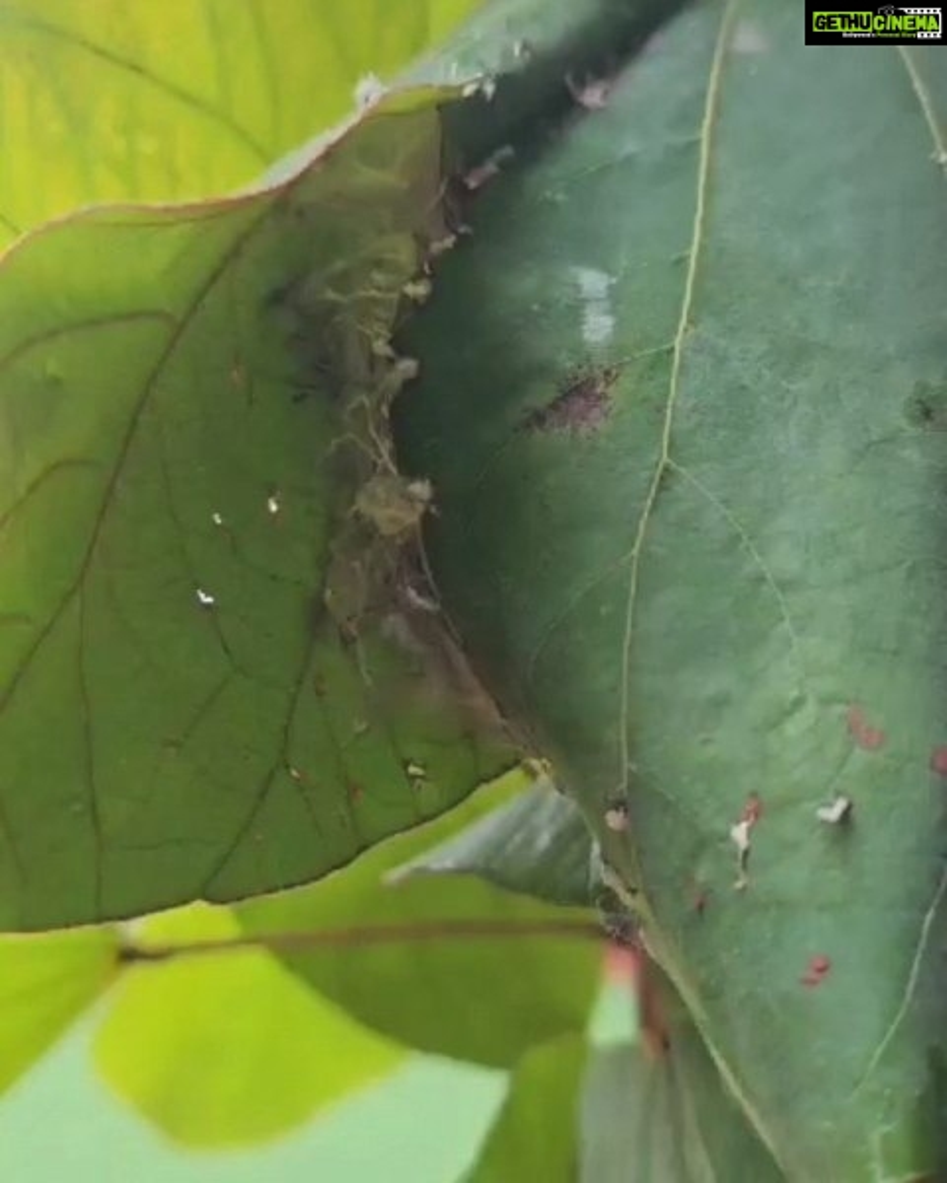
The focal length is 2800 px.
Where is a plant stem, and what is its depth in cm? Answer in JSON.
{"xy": [367, 939], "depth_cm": 33.2}
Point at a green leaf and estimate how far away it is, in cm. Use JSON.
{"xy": [444, 963], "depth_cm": 33.7}
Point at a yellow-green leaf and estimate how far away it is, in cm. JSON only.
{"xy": [229, 1040], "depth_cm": 36.4}
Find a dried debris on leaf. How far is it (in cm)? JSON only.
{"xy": [744, 838], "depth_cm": 22.1}
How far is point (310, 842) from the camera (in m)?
0.265
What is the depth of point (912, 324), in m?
0.232
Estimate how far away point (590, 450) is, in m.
0.235
